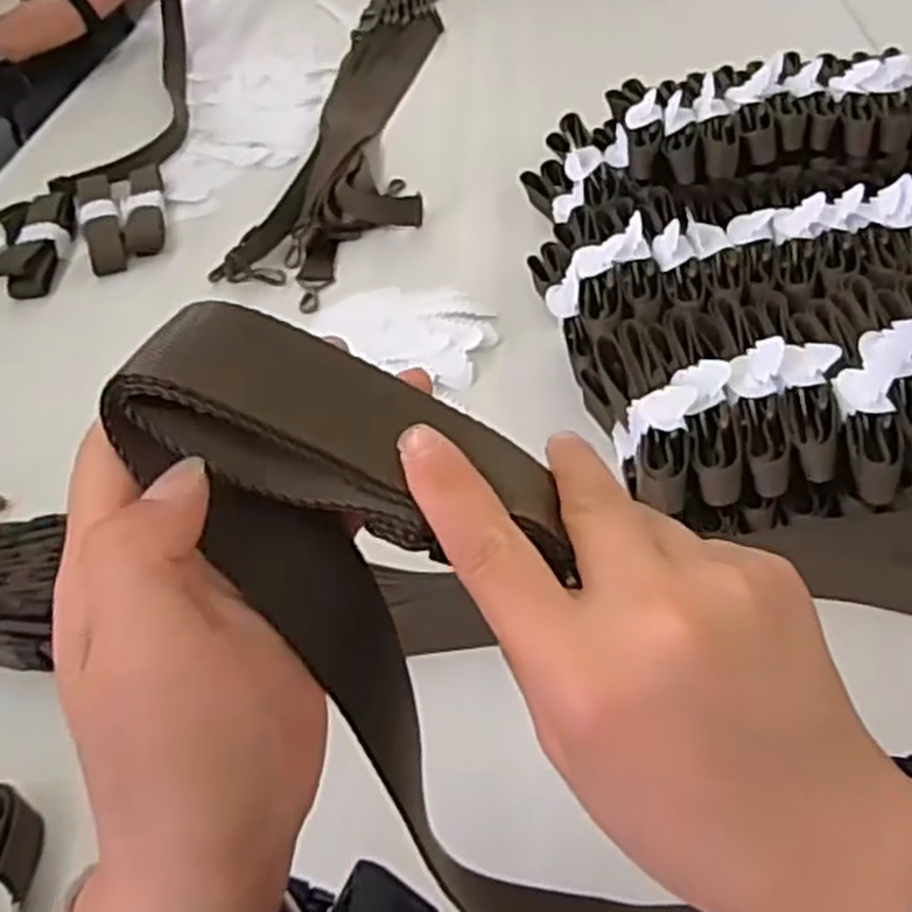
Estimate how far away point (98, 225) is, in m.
1.074
